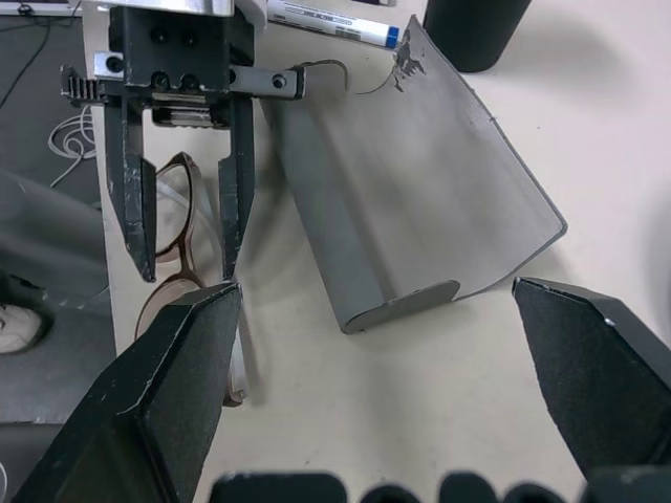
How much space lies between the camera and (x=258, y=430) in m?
0.15

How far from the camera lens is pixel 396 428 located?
0.15 m

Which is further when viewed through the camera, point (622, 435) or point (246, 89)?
point (246, 89)

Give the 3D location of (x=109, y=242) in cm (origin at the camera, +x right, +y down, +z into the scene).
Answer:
(-10.0, -0.5, 18.6)

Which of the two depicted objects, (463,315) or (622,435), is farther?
(463,315)

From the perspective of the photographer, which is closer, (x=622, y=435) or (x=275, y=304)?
(x=622, y=435)

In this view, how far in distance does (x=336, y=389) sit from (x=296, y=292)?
0.04 metres

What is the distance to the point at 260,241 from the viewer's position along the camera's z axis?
0.19m

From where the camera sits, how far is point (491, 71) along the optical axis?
0.766 feet

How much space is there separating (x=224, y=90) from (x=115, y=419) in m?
0.12

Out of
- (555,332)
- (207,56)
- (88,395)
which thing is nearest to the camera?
(88,395)

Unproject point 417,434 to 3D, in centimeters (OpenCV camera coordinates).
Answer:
(3.2, 6.6, 15.0)

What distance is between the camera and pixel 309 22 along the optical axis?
0.23 metres

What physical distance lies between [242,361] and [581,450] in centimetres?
12.2

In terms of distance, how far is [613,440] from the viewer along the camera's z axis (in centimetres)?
6.7

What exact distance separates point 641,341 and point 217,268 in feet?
0.47

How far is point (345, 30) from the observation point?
22.8cm

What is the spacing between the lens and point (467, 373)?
0.16 metres

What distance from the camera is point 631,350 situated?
0.06 m

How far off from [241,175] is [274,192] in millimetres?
41

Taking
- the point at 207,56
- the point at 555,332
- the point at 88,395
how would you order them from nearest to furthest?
1. the point at 88,395
2. the point at 555,332
3. the point at 207,56

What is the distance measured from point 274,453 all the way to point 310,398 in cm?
2.3

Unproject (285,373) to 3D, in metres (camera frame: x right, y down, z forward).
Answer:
(-0.018, 0.047, 0.163)
